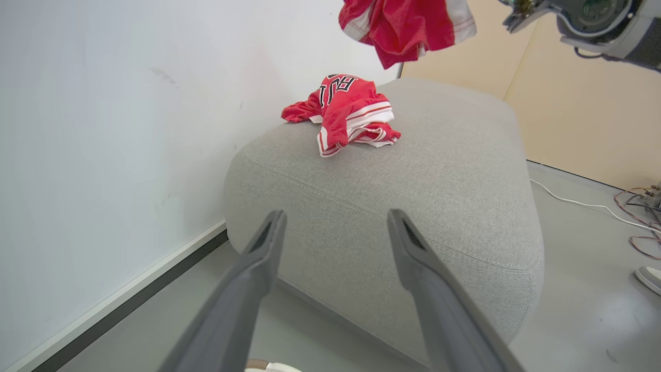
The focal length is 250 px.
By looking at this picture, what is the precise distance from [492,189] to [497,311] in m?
0.19

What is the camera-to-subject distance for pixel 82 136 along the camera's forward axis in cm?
34.9

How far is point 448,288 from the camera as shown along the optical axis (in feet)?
0.22

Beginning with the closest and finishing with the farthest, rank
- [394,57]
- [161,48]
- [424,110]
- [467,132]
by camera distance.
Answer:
[394,57]
[161,48]
[467,132]
[424,110]

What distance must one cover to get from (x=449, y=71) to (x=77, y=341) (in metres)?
1.57

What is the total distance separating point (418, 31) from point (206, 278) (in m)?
0.64

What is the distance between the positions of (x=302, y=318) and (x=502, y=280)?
408mm

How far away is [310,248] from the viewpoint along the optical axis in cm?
41.6

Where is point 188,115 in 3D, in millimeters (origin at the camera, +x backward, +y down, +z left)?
(-485, -159, 279)

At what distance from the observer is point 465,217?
1.166 ft

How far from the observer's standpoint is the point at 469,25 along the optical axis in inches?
9.04

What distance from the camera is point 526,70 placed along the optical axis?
1.09 metres

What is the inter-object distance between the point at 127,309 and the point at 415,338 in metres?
0.57

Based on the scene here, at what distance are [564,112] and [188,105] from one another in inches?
58.88

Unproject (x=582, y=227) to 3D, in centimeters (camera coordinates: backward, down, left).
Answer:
(-97.2, 12.4, -101.6)

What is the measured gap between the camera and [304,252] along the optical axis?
42.7 centimetres

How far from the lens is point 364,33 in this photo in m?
0.27

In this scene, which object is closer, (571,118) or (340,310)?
(340,310)

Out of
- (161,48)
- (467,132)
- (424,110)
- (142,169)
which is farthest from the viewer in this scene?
(424,110)

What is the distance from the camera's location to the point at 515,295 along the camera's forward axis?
12.57 inches

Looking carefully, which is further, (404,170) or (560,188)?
(560,188)

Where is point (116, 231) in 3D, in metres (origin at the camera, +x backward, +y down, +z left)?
(-0.444, 0.062, 0.389)

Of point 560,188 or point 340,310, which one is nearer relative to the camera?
point 340,310
